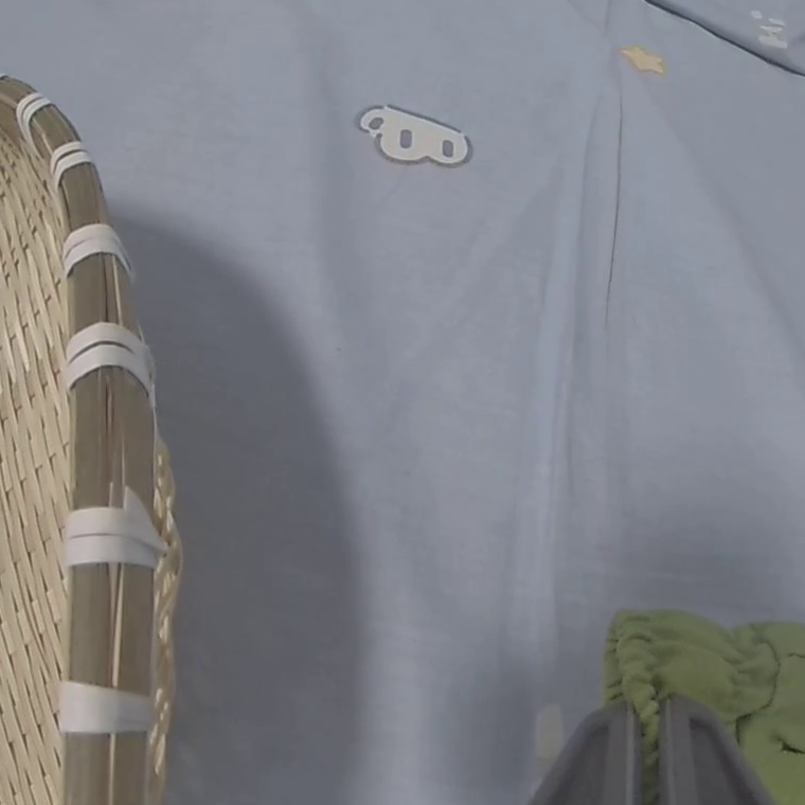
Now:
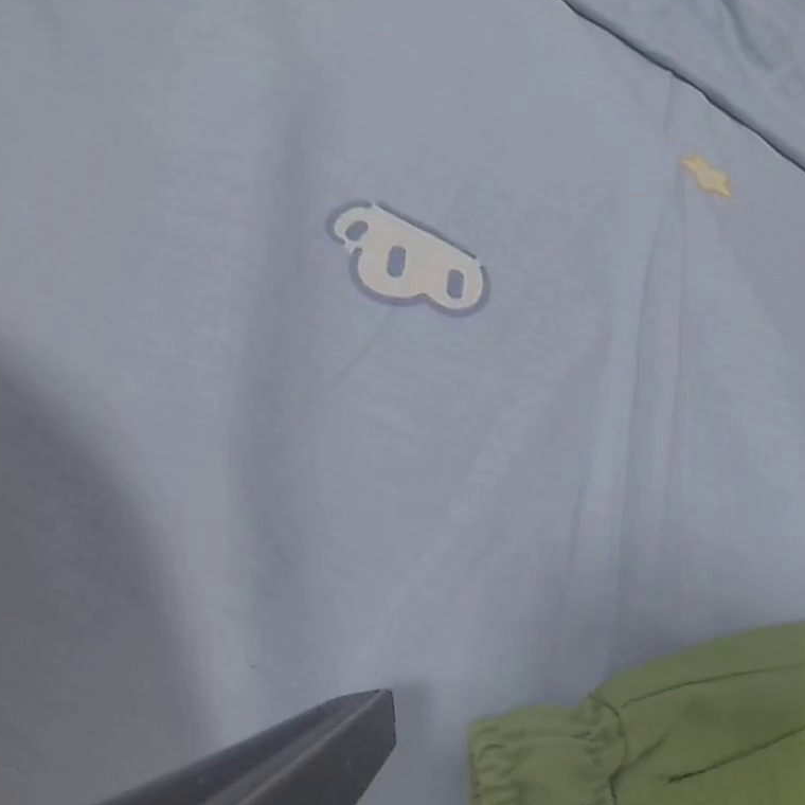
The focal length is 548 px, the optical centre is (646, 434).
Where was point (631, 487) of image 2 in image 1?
[584, 265]
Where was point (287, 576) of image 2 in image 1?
[356, 314]
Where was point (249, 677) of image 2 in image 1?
[334, 368]
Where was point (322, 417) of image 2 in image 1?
[370, 229]
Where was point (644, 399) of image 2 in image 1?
[592, 212]
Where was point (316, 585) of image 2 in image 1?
[374, 317]
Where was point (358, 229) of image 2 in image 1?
[377, 122]
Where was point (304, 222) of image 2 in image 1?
[340, 123]
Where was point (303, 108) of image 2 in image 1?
[323, 52]
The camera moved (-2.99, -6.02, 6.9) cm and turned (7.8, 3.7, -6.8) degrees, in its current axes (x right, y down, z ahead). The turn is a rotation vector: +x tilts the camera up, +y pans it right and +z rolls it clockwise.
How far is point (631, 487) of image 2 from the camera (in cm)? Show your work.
Match in image 1: (584, 265)
Lens distortion: small
Corrected for the turn = (584, 265) rotated by (-7.8, -3.7, 6.8) degrees = (566, 335)
Disparity in y = 335 - 487 = -152 px
Pixels from centre = 335 - 434 = -99 px
Depth = (focal length × move down - pixels from centre × move ahead) / disparity = (548 × (-6.02) - (-99) × 6.9) / (-152) = (-3298.96 - (-683.1)) / (-152) = -2615.86 / (-152) = 17.2 cm
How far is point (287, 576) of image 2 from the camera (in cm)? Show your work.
Match in image 1: (356, 314)
Lens distortion: too large to triangulate
Estimated depth ≈ 10.2 cm
